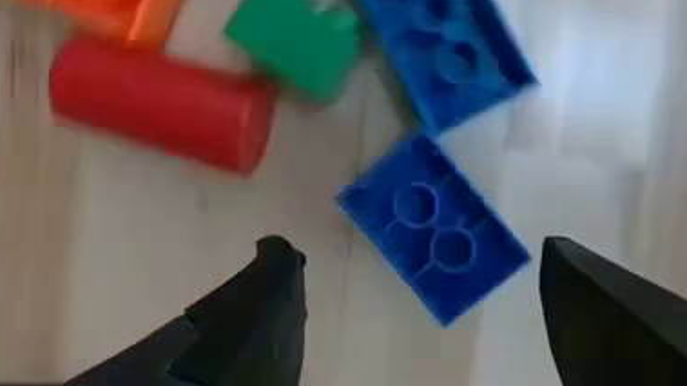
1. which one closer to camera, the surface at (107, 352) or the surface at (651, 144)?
The surface at (651, 144)
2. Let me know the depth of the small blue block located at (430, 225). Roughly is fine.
6 inches
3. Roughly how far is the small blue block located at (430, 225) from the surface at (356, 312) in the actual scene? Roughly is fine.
2 inches
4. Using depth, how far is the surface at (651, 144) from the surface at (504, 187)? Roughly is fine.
2 inches
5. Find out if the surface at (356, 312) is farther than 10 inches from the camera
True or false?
False
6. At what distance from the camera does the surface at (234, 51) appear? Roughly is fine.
7 inches
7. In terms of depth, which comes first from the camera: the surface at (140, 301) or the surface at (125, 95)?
The surface at (125, 95)
